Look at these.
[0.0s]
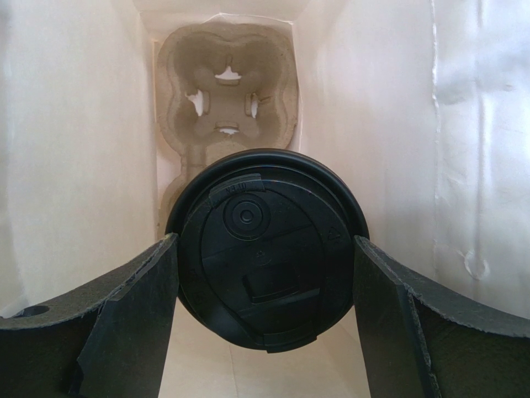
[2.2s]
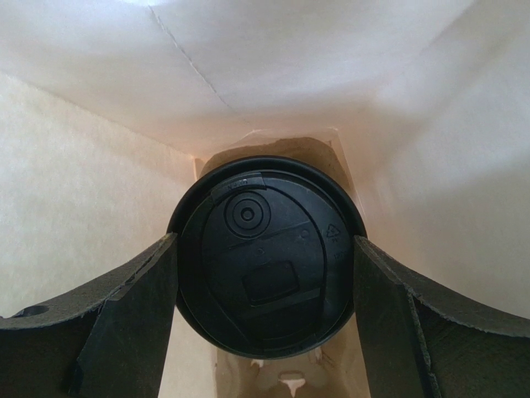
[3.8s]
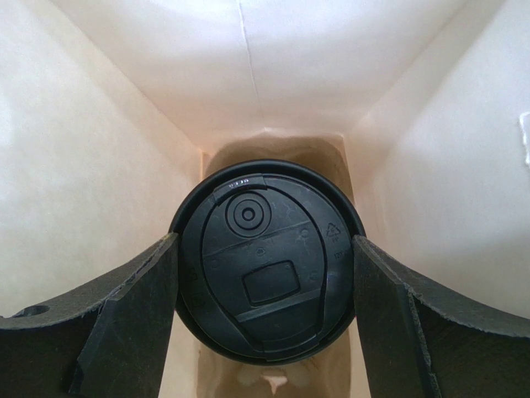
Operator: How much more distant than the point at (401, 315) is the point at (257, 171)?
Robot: 5.0 centimetres.
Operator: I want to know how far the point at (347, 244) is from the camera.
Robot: 13.7 centimetres.
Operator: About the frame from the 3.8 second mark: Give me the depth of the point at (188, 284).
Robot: 13.9 centimetres.
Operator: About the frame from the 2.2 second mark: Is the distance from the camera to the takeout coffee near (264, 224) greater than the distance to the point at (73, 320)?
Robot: Yes.
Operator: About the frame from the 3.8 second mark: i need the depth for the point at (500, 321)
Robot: 6.7 centimetres.
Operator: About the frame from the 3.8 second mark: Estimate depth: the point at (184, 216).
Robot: 14.2 centimetres.
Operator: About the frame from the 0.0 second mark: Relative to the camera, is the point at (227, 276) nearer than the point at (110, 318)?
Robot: No.
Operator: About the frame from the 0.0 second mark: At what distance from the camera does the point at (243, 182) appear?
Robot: 13.4 centimetres.
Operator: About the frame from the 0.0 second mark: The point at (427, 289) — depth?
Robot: 9.0 centimetres.
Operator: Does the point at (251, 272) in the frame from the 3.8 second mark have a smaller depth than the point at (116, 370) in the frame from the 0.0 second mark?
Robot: No.
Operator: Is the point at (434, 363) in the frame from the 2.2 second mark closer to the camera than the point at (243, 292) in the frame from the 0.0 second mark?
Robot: Yes.
